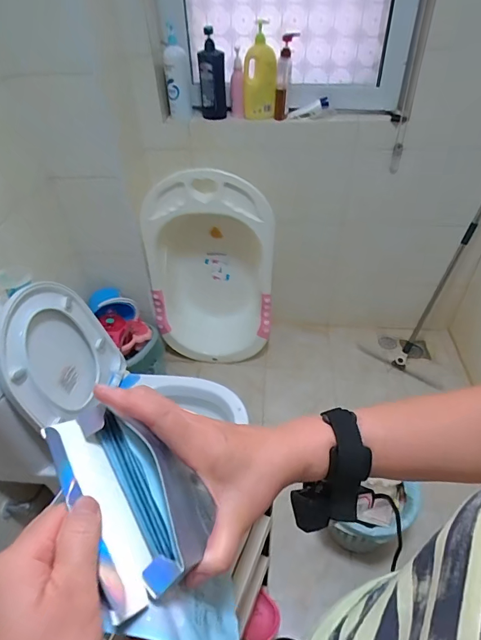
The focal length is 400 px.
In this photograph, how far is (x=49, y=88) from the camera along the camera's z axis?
1212 mm

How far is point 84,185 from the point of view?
1.410 metres

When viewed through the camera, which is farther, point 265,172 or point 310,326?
point 310,326

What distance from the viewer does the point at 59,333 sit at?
1059 millimetres

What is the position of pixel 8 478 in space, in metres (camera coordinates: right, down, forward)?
(-0.638, 0.438, 1.103)

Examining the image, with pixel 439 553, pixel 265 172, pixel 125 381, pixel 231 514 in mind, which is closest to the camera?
pixel 439 553

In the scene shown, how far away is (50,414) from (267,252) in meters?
0.990

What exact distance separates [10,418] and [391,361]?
5.154ft

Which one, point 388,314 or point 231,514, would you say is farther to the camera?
point 388,314

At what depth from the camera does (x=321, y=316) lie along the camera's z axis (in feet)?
6.632

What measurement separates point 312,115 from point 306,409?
117.4cm

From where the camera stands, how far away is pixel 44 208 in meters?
1.421

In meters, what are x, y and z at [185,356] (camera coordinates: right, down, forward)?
(-0.257, 0.173, 1.875)

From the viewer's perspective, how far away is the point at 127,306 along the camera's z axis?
62.04 inches

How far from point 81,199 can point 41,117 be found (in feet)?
0.929

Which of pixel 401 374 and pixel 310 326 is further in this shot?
pixel 310 326

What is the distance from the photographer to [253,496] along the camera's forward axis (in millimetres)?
294

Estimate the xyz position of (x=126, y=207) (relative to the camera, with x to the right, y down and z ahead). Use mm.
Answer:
(-424, -420, 1491)

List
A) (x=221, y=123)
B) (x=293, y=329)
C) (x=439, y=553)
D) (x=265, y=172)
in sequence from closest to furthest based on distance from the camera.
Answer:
(x=439, y=553), (x=221, y=123), (x=265, y=172), (x=293, y=329)

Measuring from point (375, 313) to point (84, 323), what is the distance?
4.799 ft

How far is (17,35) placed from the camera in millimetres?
1092

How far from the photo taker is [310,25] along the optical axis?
52.01 inches

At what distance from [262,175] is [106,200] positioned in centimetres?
68.5
